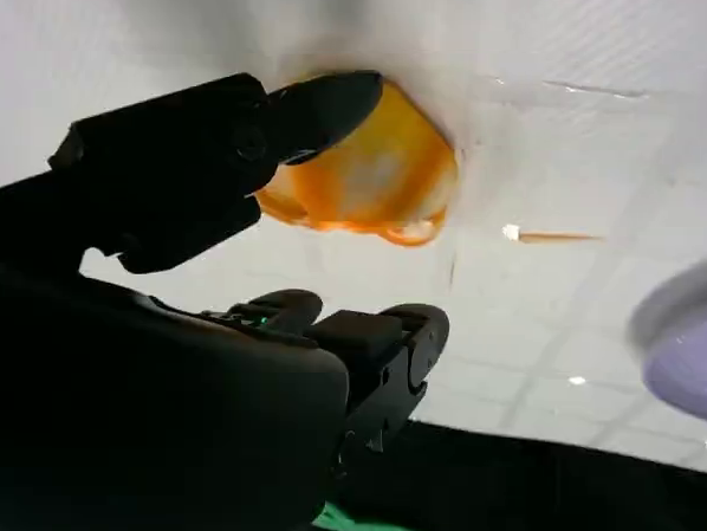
- Between the spot at pixel (272,234) and the spot at pixel (488,221), which is further from where the shot was taken? Reply in plain English.
- the spot at pixel (272,234)
- Between the spot at pixel (570,477) and the spot at pixel (530,174), which is further from where the shot was taken? Reply in plain English.
- the spot at pixel (570,477)
- Between the spot at pixel (608,97) and the spot at pixel (34,65), which is further from where the shot was taken? Reply in plain English.
- the spot at pixel (34,65)
- Say whether the spot at pixel (10,68) is located less than 4.6 in from the camera that shot this. (yes/no)
- No
- Between the spot at pixel (608,97) and the spot at pixel (530,174), how far is it? I need it in inches. Reply in plain English.
- Close to 1.8 in.
